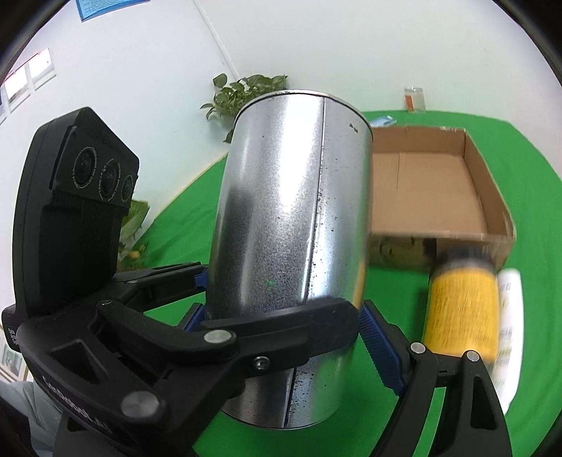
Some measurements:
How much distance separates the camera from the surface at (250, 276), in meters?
Estimated at 0.090 m.
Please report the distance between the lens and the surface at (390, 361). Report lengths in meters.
It's 0.069 m away.
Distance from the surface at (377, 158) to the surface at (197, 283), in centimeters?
~44.3 cm
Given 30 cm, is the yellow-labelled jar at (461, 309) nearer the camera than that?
Yes
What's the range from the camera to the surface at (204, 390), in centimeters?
Somewhere near 4.0 cm.
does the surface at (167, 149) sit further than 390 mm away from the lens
Yes
